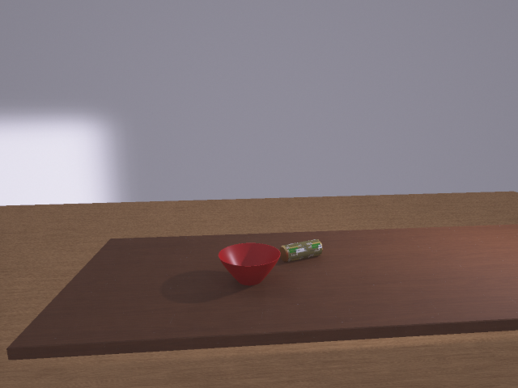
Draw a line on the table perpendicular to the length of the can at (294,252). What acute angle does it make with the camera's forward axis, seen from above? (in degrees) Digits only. 26
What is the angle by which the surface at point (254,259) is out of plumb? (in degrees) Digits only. 35
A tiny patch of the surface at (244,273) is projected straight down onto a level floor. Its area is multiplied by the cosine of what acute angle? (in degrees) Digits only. 57
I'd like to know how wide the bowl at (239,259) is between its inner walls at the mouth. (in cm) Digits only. 16.8
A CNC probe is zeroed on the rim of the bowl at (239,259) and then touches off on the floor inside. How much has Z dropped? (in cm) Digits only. 7.3
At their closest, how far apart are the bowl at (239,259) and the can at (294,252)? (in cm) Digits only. 7.7
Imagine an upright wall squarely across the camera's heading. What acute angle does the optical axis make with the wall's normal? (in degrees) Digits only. 12
